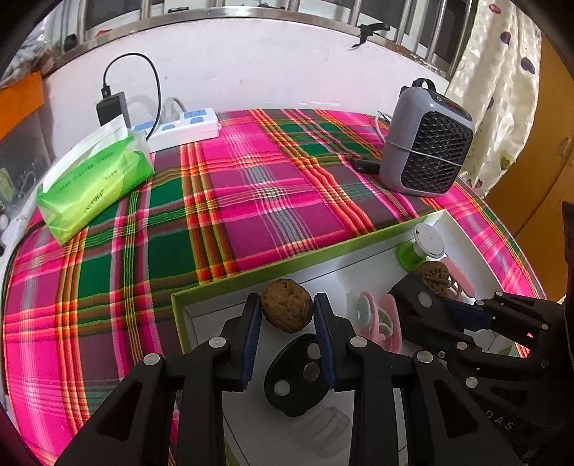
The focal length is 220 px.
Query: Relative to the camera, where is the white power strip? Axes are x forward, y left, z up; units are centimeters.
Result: 24.3, 13.9, 15.9
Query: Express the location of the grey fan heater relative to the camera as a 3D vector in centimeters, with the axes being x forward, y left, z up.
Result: 17.8, -14.6, 10.8
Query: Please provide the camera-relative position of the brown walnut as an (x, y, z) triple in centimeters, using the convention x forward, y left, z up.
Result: 10.8, 0.0, -3.1
